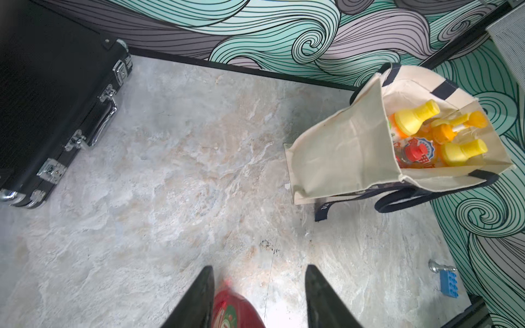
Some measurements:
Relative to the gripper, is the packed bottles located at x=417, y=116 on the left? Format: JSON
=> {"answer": false}
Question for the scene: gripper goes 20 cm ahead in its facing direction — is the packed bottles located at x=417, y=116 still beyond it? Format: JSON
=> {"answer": true}
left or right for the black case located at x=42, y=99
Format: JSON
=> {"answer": "left"}
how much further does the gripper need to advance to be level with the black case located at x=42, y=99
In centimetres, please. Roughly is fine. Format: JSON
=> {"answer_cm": 22}
